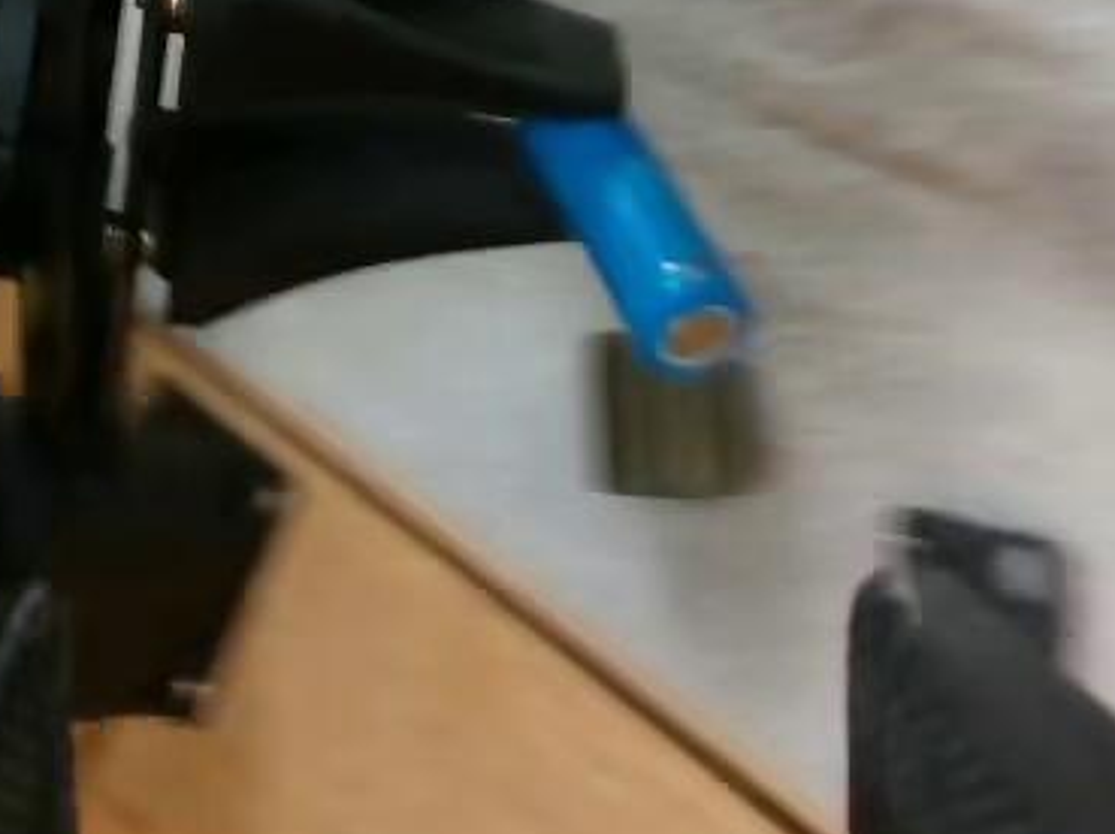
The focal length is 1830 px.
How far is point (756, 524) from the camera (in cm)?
48.2
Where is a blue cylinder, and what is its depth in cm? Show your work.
Position in the image: (666, 276)
Edges: (577, 120), (713, 363)
Span in the image = √((713 - 577)² + (363 - 120)²) = 278 px
Physical span ≈ 4.4 cm
Distance = focal length × physical span / span in the image = 1830 × 4.4 / 278 = 29.0 cm
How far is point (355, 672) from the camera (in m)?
0.56
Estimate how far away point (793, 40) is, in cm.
50.3
